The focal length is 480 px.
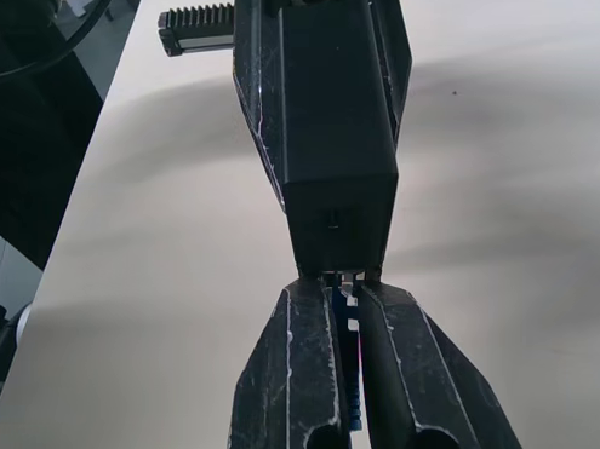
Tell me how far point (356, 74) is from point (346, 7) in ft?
0.057

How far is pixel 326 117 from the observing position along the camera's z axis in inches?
3.57

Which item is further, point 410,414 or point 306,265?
point 306,265

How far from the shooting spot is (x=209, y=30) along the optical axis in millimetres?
164

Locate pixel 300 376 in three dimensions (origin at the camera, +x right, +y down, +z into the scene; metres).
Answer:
(0.000, 0.021, 0.063)

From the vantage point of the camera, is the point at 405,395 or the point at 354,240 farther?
the point at 354,240

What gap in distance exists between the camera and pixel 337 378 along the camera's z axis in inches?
2.49

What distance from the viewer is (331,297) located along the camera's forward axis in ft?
0.298

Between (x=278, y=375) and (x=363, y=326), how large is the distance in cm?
2.4

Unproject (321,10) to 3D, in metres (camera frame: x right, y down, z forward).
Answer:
(0.005, -0.045, 0.102)

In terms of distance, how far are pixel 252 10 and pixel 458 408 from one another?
96mm

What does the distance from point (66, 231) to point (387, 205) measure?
25.6cm

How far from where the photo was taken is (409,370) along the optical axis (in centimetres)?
6.4

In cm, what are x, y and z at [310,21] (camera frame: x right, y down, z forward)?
(0.2, -4.2, 10.0)

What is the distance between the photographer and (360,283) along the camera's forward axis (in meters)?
0.092

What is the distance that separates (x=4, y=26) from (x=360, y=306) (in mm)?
276

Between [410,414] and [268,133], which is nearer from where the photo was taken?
[410,414]

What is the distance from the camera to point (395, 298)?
0.271 ft

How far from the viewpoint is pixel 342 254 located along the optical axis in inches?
3.62

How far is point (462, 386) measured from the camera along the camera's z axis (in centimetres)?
6.4
